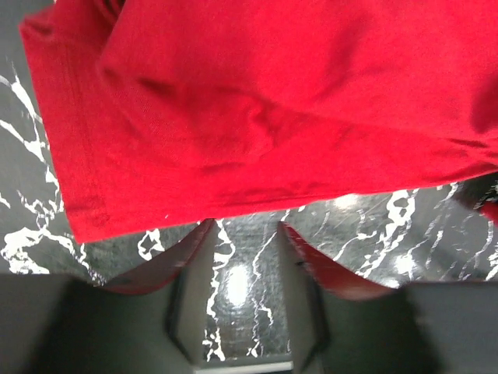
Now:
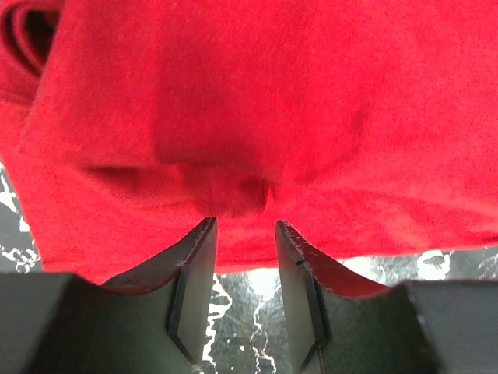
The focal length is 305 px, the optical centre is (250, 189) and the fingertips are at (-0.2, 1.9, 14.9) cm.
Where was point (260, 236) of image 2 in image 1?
[264, 177]
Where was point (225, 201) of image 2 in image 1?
[239, 135]
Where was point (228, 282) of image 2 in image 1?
[232, 227]
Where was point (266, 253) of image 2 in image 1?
[268, 196]
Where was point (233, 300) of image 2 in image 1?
[236, 247]
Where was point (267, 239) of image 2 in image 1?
[269, 181]
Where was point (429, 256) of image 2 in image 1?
[397, 198]
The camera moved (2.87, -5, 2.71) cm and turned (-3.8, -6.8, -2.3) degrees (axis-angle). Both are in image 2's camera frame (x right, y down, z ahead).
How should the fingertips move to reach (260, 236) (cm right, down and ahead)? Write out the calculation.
Same point in image 1: (264, 177)
Lens distortion: small
With the camera's turn undone = (264, 177) rotated by (3.8, 6.8, 2.3) degrees = (302, 158)
Shift in y = 158 − 236 = -78 px
Pixels from centre = 158 − 189 = -31 px
Depth = (focal length × move down − pixels from centre × move ahead) / shift = (305 × (-5) − (-31) × 2.71) / (-78) = (-1525 − (-84.01)) / (-78) = -1440.99 / (-78) = 18.5 cm
Right of the camera = (x − centre x) × depth / focal length = (260 − 250) × 18.5 / 305 = 0.6 cm
Down from the camera = (y − centre y) × depth / focal length = (236 − 189) × 18.5 / 305 = 2.9 cm
From the fingertips = (right, down, depth) − fingertips = (0.6, 2.9, 18.5) − (-0.2, 1.9, 14.9) = (0.8, 1.0, 3.6) cm
If I closed now, would that point be between the fingertips? no
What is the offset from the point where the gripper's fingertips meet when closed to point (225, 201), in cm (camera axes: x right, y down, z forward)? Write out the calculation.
Same point in image 1: (239, 135)
Lens distortion: small
With the camera's turn undone = (239, 135) rotated by (3.8, 6.8, 2.3) degrees = (278, 114)
Shift in y = 114 − 201 = -87 px
Pixels from centre = 114 − 189 = -75 px
Depth = (focal length × move down − pixels from centre × move ahead) / shift = (305 × (-5) − (-75) × 2.71) / (-87) = (-1525 − (-203.25)) / (-87) = -1321.75 / (-87) = 15.2 cm
Right of the camera = (x − centre x) × depth / focal length = (225 − 250) × 15.2 / 305 = -1.2 cm
Down from the camera = (y − centre y) × depth / focal length = (201 − 189) × 15.2 / 305 = 0.6 cm
From the fingertips = (right, down, depth) − fingertips = (-1.2, 0.6, 15.2) − (-0.2, 1.9, 14.9) = (-1.0, -1.3, 0.3) cm
If I closed now, would that point be between the fingertips? maybe
